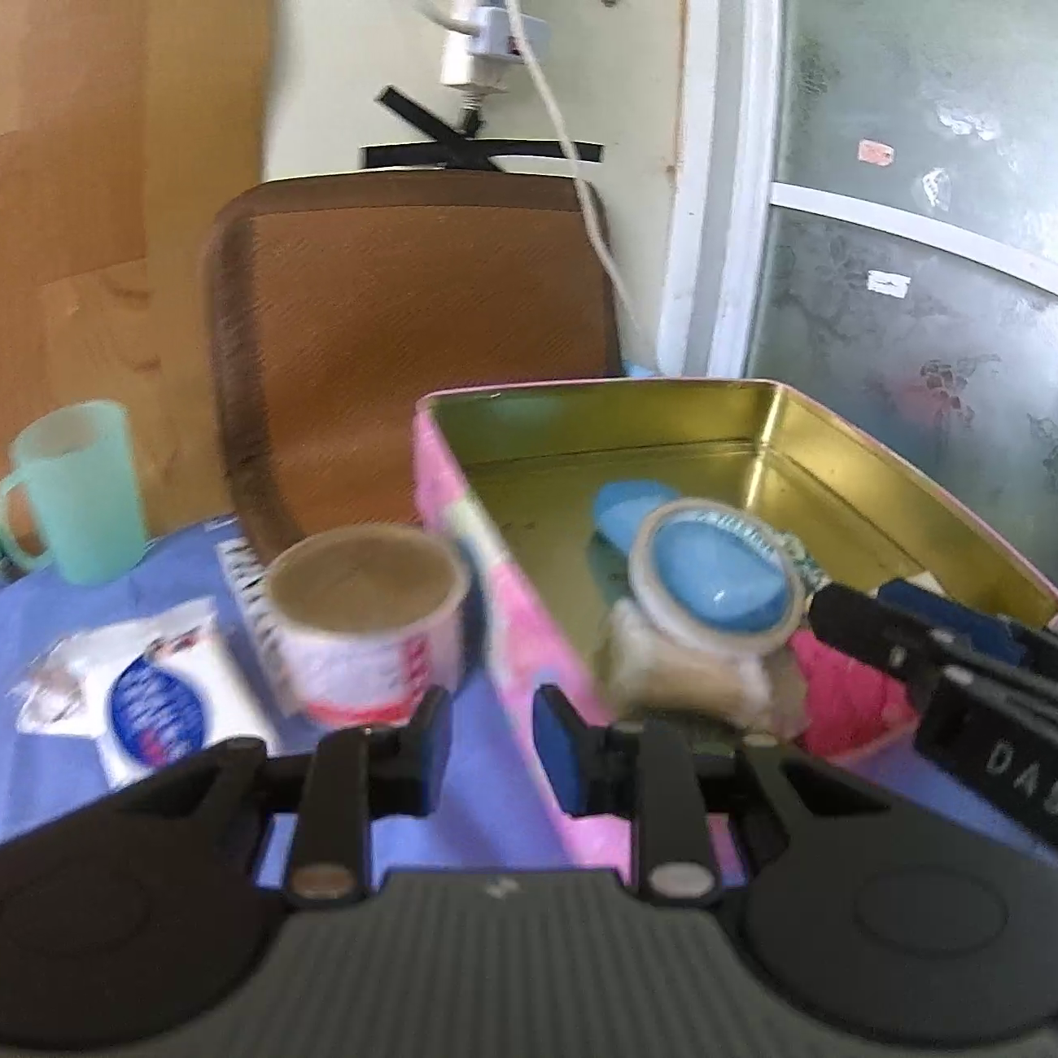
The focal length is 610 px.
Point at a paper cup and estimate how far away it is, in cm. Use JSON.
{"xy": [366, 619], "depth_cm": 22.4}
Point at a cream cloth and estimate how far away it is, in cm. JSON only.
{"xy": [684, 668], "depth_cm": 24.6}
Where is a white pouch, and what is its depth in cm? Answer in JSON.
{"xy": [155, 701], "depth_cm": 21.6}
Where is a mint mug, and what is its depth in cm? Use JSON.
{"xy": [77, 489], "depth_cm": 29.9}
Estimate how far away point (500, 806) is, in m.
0.219
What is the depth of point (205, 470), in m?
0.420
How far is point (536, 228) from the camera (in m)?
0.451
